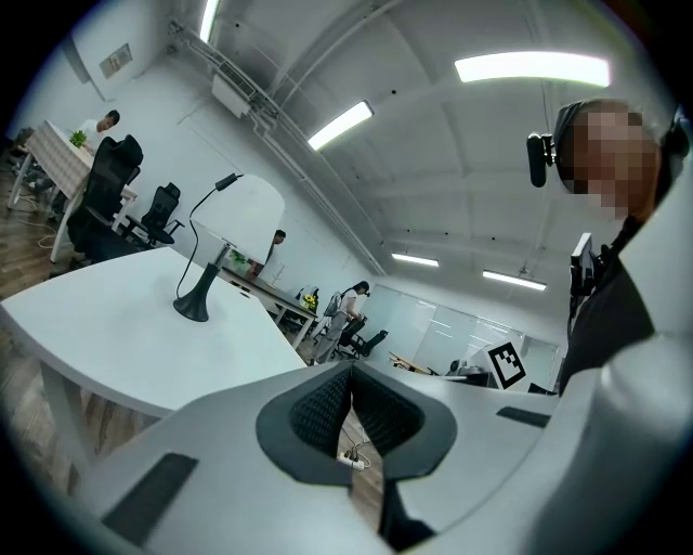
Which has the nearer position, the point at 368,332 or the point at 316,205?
the point at 316,205

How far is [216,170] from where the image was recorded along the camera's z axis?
219.8 cm

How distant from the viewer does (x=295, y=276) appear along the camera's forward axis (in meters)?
3.635

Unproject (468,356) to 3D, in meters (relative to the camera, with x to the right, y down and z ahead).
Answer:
(2.614, 1.673, 2.860)

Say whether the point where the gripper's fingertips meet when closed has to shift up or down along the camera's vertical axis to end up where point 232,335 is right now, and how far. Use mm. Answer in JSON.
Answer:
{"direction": "down", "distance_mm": 104}

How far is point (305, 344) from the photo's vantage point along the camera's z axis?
9.957ft

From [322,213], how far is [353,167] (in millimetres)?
1286

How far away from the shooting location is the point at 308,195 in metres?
3.477

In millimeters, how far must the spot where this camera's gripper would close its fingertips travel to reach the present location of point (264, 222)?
389

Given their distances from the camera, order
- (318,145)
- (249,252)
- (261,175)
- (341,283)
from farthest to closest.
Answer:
1. (341,283)
2. (261,175)
3. (318,145)
4. (249,252)

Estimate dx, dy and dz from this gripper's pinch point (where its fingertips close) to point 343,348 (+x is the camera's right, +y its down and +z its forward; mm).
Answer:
(-99, 1588, 3555)

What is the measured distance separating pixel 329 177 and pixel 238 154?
6.562 ft

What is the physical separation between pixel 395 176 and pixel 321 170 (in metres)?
1.679

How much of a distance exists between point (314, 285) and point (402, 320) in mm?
2463

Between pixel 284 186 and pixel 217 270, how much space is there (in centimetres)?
354.4

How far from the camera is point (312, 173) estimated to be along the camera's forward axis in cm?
324.8

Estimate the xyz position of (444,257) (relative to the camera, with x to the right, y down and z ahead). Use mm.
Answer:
(2571, -574, 3937)

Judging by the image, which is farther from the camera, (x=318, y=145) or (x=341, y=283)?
(x=341, y=283)

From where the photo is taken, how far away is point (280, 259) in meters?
3.378

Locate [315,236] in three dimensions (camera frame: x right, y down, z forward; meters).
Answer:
(-0.768, -1.013, 3.794)

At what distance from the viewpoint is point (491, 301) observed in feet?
10.015

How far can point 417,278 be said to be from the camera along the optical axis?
4501 millimetres

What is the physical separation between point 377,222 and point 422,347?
362.6 cm

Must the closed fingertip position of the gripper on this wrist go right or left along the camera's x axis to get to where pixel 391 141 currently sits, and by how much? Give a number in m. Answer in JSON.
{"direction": "right", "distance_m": 0.732}

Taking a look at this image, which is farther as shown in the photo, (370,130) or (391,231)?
(391,231)

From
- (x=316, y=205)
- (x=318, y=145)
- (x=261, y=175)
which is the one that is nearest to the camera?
(x=318, y=145)

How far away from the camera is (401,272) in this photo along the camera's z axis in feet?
16.084
